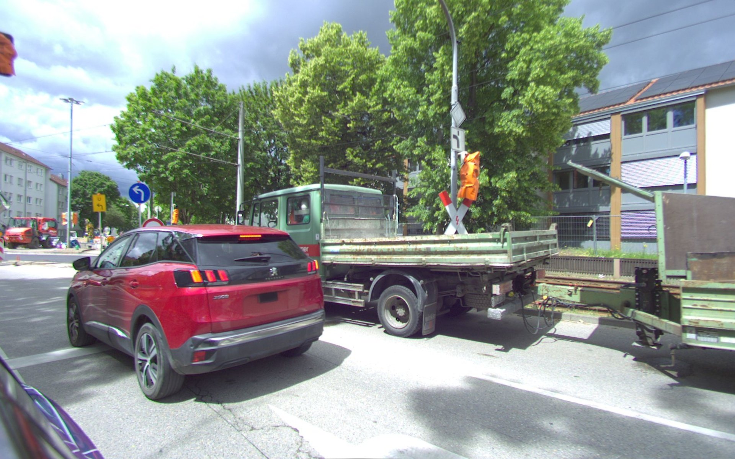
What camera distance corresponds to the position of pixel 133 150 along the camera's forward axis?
2664 cm

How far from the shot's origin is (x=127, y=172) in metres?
27.0

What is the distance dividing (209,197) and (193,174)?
6.75 m

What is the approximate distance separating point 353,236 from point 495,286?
2971 mm

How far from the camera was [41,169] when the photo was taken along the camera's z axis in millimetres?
71969

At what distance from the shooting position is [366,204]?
7426 mm

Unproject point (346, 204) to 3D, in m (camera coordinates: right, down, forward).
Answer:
(-0.28, -0.43, 7.01)

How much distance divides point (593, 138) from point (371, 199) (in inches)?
779

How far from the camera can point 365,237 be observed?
731cm

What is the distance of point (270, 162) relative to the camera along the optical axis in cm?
3330

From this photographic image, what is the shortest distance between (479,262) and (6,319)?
867cm

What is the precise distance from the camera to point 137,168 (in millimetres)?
27157

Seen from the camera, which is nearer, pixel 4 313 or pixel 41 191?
pixel 4 313

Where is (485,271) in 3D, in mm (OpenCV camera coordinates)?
(1660, 568, 5132)

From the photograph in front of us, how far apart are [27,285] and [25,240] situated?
25.6 meters

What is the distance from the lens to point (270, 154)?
131 feet

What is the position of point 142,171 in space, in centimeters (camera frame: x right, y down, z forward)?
(-1542, -387, 2684)

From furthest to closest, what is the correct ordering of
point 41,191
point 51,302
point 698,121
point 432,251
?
point 41,191
point 698,121
point 51,302
point 432,251

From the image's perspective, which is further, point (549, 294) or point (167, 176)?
point (167, 176)

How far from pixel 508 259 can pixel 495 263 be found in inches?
6.1

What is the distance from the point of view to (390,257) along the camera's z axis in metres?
5.24

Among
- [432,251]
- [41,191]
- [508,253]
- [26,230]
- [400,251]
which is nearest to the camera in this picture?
[508,253]

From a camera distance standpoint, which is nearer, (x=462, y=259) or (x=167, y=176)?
(x=462, y=259)
